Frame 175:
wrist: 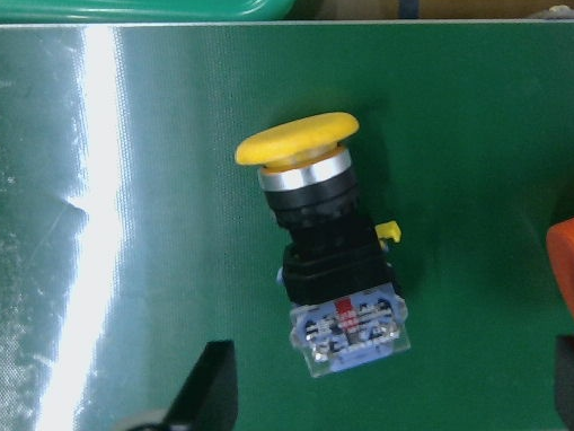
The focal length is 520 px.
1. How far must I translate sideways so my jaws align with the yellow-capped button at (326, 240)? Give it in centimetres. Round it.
The TCP must translate sideways to align with the yellow-capped button at (326, 240), by 2 cm to the left.
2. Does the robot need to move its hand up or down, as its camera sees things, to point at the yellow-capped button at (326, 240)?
For pointing at the yellow-capped button at (326, 240), the required shift in the wrist image is up.
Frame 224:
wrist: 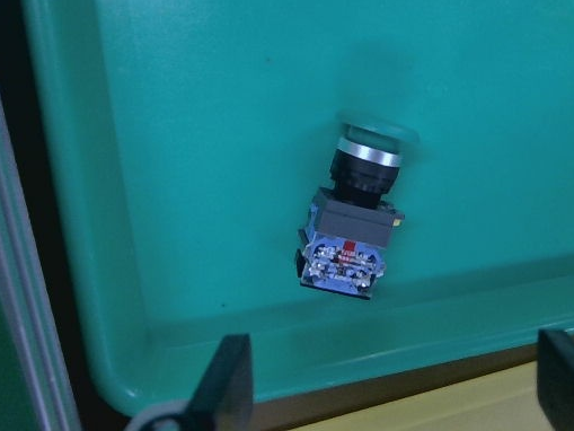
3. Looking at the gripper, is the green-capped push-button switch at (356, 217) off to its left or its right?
From the hand's current position, the green-capped push-button switch at (356, 217) is to the left.
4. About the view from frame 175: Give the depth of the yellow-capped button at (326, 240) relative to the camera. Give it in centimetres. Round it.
The depth of the yellow-capped button at (326, 240) is 16 cm.
